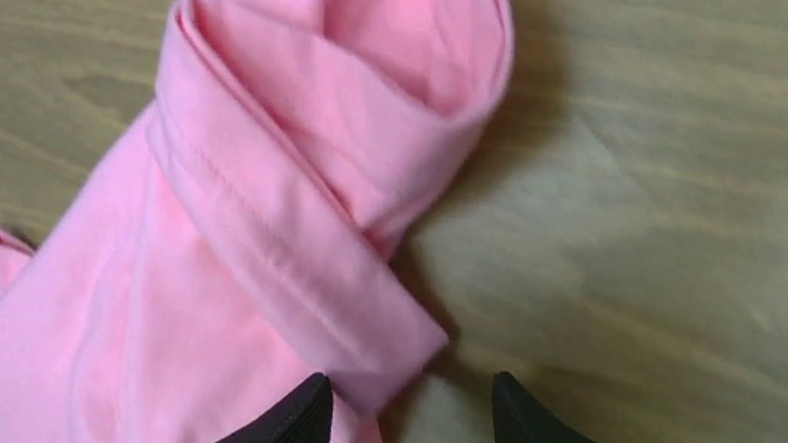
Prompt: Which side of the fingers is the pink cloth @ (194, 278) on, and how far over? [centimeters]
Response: 6.3 centimeters to the left.

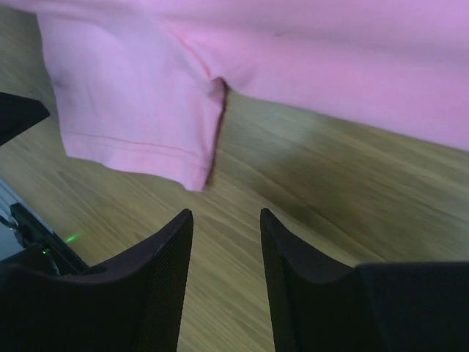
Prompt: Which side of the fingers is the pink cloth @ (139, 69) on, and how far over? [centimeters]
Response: 5.6 centimeters to the left.

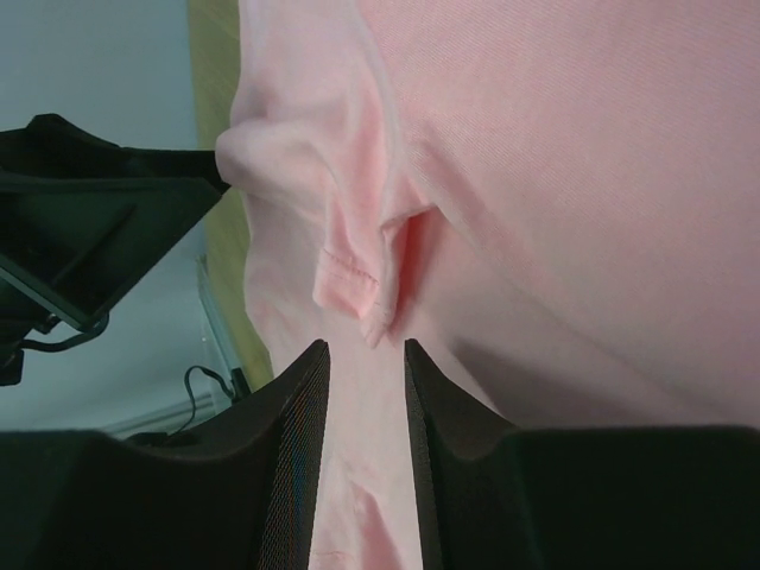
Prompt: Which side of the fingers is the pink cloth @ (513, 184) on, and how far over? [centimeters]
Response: 3.7 centimeters to the right.

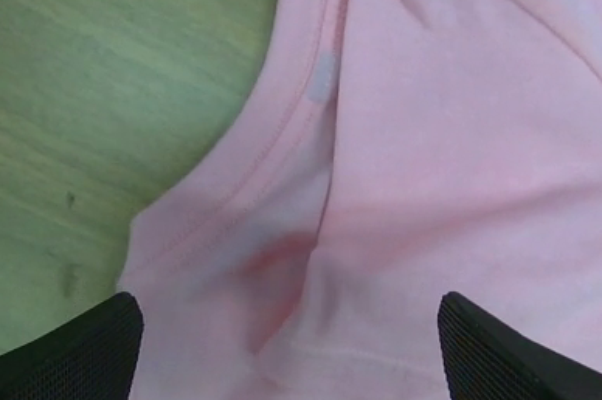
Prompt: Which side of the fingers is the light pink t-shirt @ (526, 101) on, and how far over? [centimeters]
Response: 8.2 centimeters to the right.

